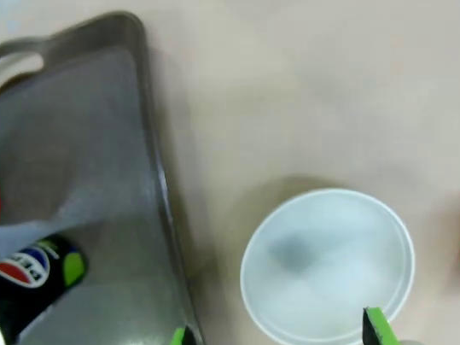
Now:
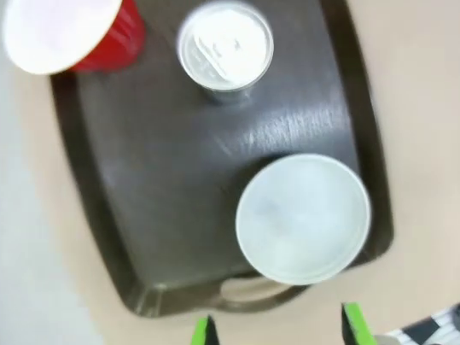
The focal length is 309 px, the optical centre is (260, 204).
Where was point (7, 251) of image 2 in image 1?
out of view
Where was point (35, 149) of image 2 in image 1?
out of view
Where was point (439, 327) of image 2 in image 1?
out of view
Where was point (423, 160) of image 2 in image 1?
out of view
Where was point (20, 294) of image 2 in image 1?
out of view
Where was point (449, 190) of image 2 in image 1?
out of view
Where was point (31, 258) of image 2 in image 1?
out of view
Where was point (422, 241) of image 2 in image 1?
out of view
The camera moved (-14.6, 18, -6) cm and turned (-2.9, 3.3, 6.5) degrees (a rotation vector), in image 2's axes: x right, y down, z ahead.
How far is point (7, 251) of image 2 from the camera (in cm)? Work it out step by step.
In image 1: out of view, so can't triangulate
Depth ≈ 29.2 cm
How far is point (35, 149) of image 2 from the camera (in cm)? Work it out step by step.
In image 1: out of view, so can't triangulate
Depth ≈ 25.8 cm
